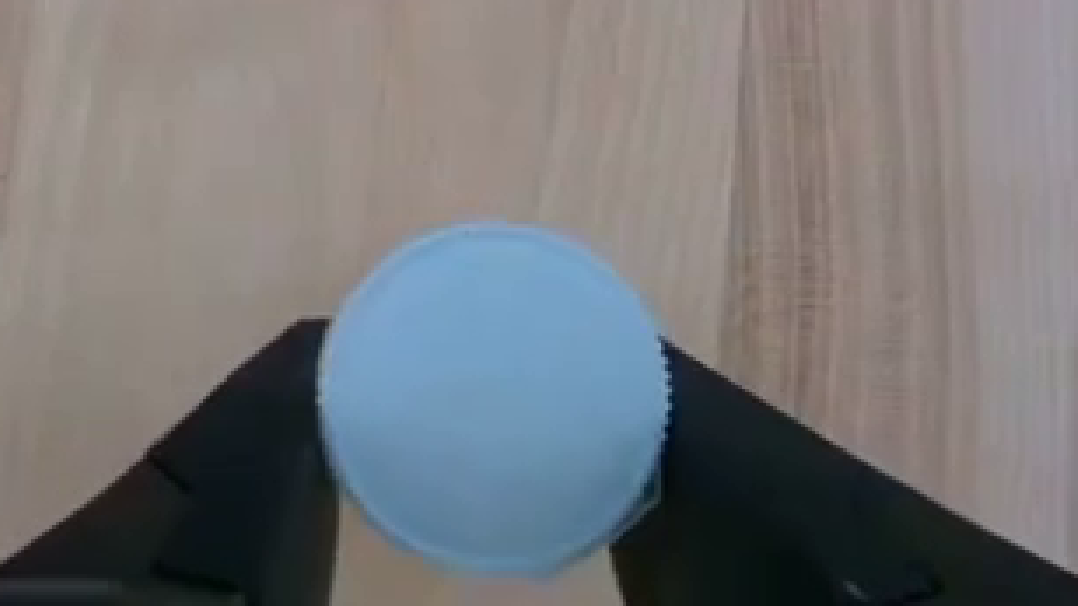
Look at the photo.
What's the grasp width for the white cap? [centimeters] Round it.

approximately 3 centimetres

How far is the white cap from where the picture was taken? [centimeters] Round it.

approximately 9 centimetres

